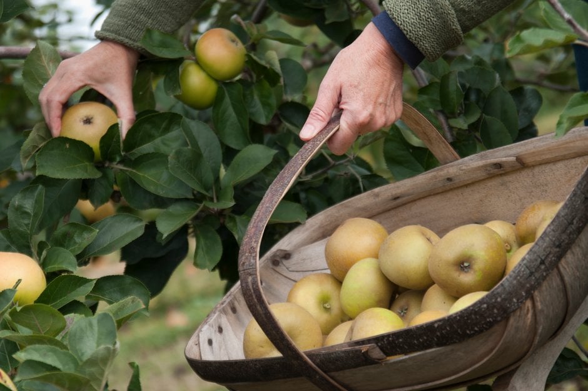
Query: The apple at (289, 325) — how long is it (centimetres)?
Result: It's 8.1 cm long.
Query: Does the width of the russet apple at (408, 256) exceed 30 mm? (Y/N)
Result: Y
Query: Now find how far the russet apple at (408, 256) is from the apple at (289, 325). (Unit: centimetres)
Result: Estimated: 14.5 cm.
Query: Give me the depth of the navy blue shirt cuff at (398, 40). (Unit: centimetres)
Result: Maybe 114.9 cm.
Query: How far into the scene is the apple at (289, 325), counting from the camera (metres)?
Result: The camera is 1.108 m from the apple at (289, 325).
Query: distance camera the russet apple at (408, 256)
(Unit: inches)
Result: The russet apple at (408, 256) sits about 44.7 in away.
